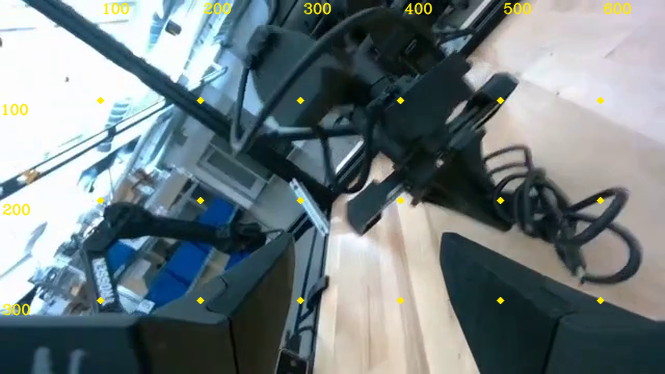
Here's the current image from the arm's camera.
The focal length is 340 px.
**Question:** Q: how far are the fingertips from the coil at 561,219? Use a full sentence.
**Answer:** Distance from the claw tips to the coil at 561,219 is estimated at 19.5 cm.

